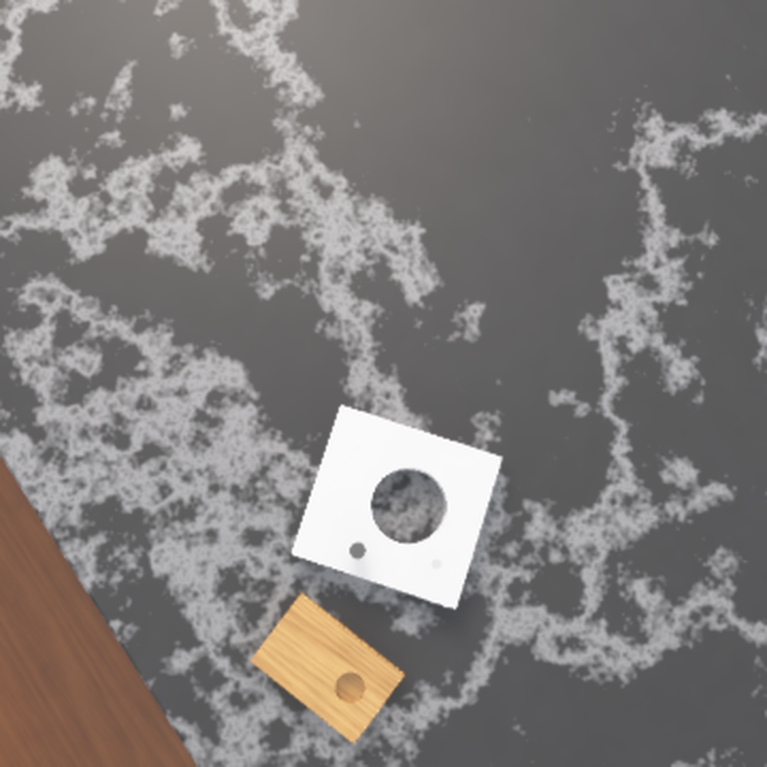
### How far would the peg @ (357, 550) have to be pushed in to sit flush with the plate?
Roughly 0.015 meters

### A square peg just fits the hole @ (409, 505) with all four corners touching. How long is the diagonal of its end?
Roughly 0.039 meters

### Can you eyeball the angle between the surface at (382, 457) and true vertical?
Roughly 90 degrees

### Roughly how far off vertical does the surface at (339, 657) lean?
Roughly 90 degrees

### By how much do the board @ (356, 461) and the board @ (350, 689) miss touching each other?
Roughly 0.017 meters

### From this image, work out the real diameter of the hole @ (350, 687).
Roughly 0.015 meters

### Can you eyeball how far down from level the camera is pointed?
Roughly 81 degrees

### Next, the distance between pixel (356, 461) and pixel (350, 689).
Roughly 0.116 meters

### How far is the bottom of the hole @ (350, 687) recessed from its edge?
Roughly 0.006 meters

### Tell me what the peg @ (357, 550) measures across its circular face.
Roughly 0.008 meters

